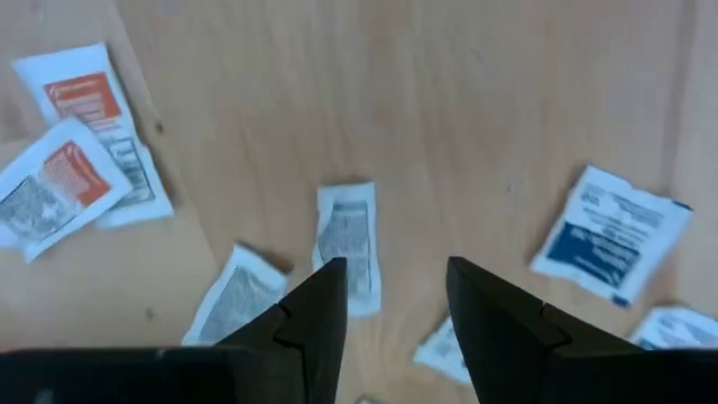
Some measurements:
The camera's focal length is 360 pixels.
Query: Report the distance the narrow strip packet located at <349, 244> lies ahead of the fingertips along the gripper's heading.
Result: The narrow strip packet located at <349, 244>: 36 millimetres.
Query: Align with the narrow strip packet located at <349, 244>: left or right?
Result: Hmm, left.
